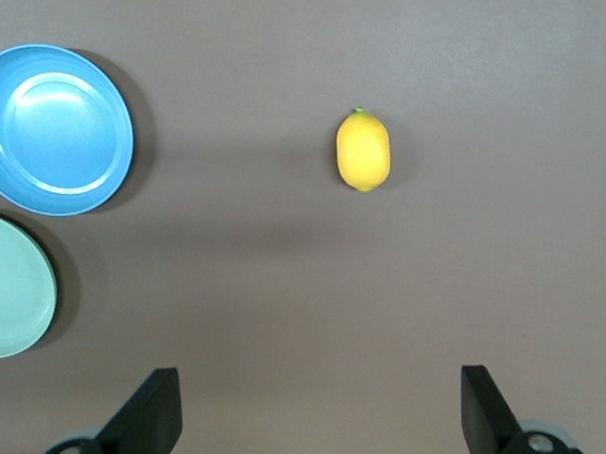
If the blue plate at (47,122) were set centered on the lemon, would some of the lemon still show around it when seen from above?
no
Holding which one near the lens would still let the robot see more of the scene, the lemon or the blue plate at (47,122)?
the lemon
